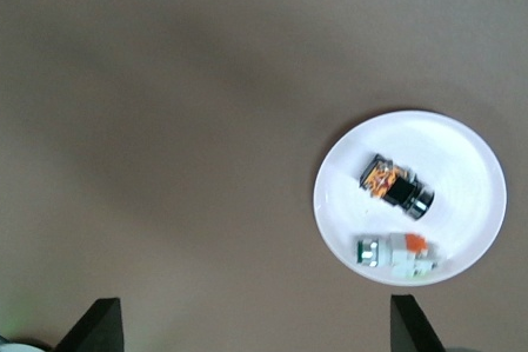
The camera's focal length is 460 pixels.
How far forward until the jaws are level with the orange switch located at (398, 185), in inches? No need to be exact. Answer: Something like 10 inches.
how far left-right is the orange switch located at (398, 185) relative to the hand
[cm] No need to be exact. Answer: From here, 12 centimeters to the right.
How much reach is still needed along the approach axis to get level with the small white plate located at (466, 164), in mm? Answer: 276 millimeters along the approach axis.
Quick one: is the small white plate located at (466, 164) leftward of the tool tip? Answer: No.
